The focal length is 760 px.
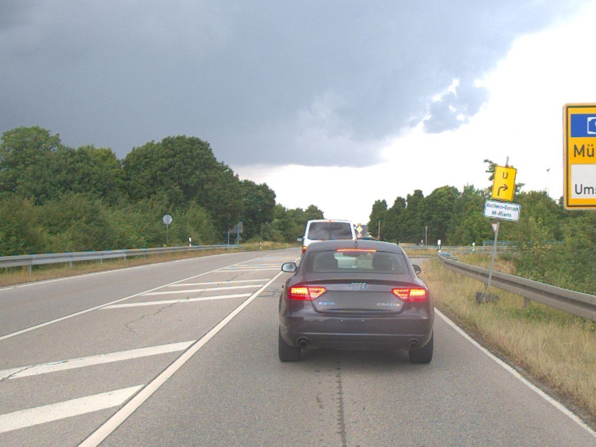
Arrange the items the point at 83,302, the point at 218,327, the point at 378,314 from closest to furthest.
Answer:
the point at 378,314 < the point at 218,327 < the point at 83,302

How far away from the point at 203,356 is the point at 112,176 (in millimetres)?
70850

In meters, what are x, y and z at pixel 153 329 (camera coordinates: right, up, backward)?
(-2.25, -1.57, -11.96)

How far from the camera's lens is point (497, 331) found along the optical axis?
35.2 ft

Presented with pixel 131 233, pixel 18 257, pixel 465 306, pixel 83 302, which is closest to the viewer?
pixel 465 306

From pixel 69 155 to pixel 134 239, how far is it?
121 ft

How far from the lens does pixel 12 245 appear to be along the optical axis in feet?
91.1

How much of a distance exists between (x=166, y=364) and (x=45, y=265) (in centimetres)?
2299

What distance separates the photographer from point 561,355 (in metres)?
8.55

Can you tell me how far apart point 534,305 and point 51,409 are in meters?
8.46

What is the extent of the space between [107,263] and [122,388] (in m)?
27.5

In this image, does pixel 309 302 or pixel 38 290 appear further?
pixel 38 290

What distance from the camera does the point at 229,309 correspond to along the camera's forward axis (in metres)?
15.2

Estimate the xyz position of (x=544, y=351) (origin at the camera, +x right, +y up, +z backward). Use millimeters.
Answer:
(2862, -1417, -8682)

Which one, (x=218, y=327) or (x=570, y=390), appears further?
(x=218, y=327)

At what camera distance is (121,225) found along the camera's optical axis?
43.2m

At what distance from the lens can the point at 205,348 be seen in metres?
10.0

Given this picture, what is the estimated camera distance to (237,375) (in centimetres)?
816

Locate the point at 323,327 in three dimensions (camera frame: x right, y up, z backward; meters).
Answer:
(0.27, -1.03, -7.89)

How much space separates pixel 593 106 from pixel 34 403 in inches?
335

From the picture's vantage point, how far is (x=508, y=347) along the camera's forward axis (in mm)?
9599

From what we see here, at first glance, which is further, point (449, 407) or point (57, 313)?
point (57, 313)

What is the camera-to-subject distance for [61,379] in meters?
7.93
